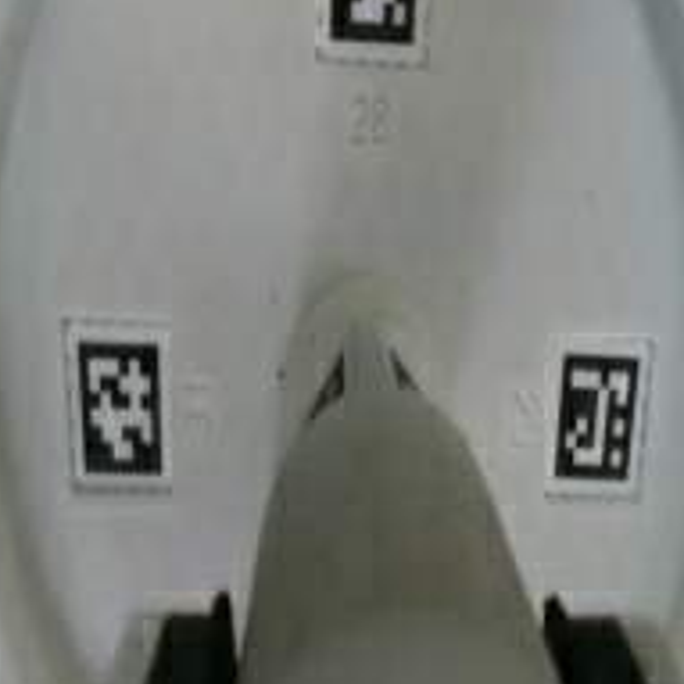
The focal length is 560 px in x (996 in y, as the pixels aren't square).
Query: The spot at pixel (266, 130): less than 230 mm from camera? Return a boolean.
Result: true
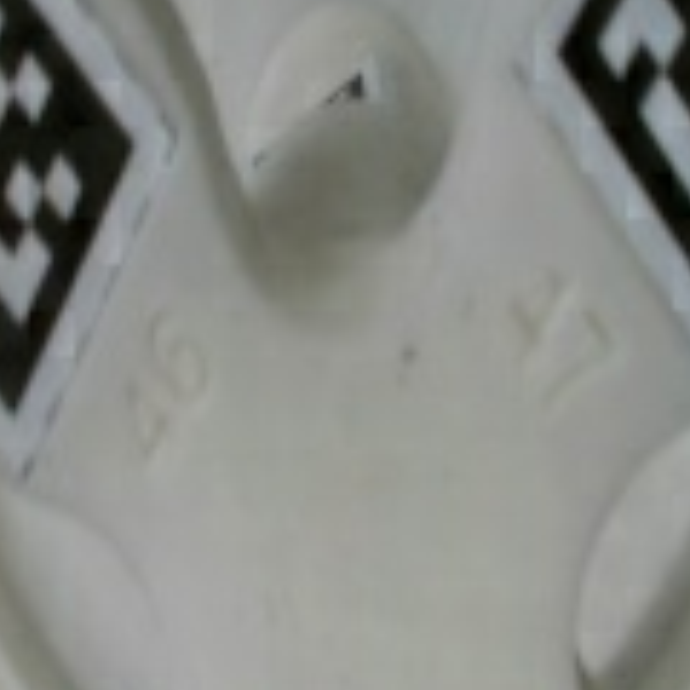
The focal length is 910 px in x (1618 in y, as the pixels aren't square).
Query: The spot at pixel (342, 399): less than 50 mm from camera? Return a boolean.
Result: false
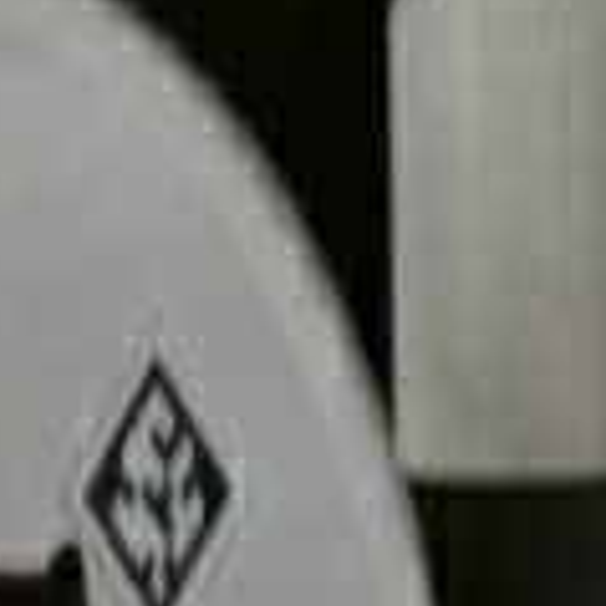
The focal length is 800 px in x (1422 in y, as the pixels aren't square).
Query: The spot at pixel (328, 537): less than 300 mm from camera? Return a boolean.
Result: true
